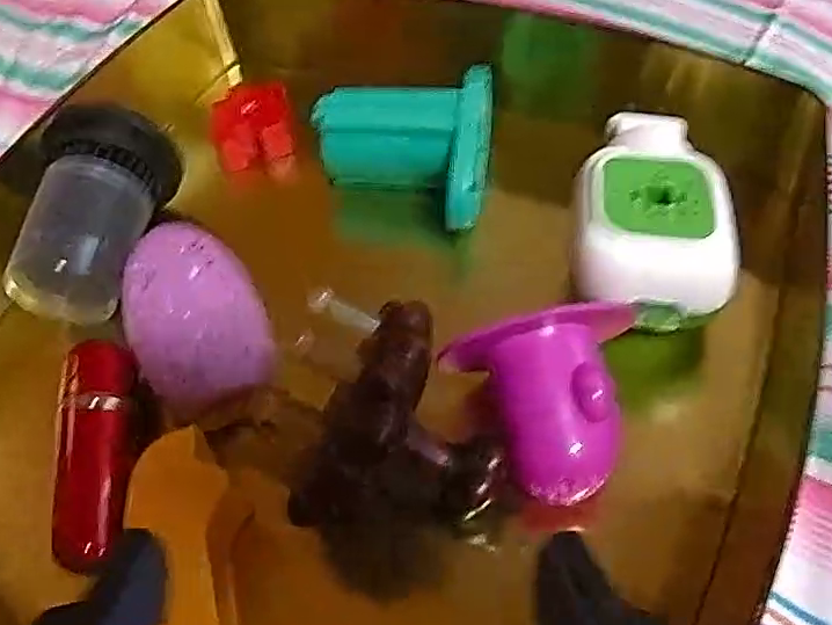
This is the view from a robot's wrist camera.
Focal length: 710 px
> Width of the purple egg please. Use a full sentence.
A gripper closing on the purple egg needs an opening of about 4.4 cm.
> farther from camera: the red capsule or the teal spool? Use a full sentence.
Of the red capsule and the teal spool, the one with the larger depth is the teal spool.
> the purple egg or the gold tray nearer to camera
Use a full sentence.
Out of the purple egg and the gold tray, closest to the camera is the gold tray.
